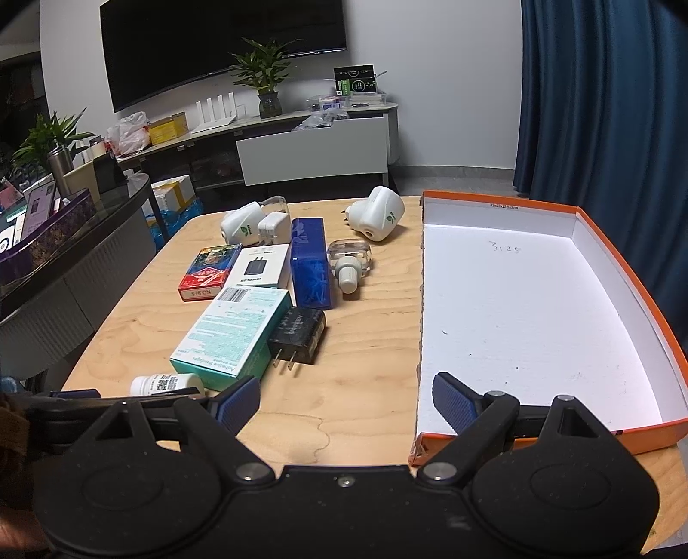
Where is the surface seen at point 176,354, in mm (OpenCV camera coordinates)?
(-129, 39, 217)

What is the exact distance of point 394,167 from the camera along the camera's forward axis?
1.569m

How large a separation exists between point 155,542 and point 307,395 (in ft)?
0.615

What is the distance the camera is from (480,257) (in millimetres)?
327

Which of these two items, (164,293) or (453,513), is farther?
(164,293)

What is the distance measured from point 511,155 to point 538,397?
1.674 metres

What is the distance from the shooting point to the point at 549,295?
0.888 feet

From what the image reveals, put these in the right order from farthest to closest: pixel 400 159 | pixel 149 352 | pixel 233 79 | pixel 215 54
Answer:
pixel 400 159
pixel 233 79
pixel 215 54
pixel 149 352

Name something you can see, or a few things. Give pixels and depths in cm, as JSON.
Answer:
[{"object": "orange-rimmed cardboard tray", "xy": [538, 310], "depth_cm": 25.7}, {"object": "grey cap", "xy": [348, 260], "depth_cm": 30.2}, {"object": "small white charger", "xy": [271, 228], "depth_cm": 34.9}, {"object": "black plug adapter", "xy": [299, 334], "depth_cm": 23.8}]

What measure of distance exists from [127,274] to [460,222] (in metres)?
0.648

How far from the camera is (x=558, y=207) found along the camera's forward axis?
0.328m

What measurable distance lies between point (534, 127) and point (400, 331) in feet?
4.694

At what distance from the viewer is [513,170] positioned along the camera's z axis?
57.98 inches

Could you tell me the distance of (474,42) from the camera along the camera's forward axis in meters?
1.042

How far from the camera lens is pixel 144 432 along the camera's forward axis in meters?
0.064

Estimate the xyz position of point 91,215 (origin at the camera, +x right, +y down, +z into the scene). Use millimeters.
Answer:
(-488, -166, 449)

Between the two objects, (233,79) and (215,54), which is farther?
(233,79)

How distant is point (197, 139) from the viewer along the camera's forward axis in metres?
1.139
